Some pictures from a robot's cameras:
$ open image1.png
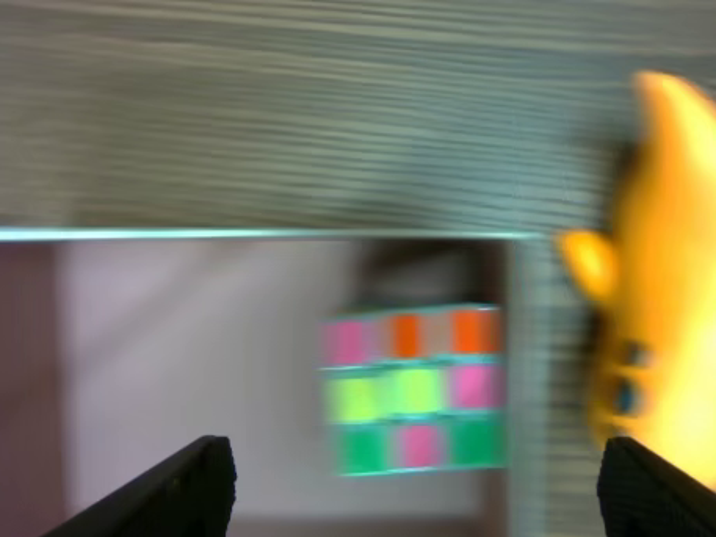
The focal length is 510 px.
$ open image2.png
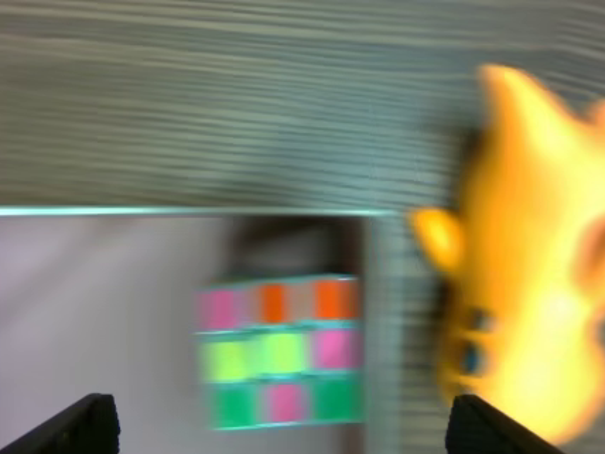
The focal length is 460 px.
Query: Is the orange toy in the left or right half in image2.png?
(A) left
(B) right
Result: B
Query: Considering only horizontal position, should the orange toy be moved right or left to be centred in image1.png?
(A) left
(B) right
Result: A
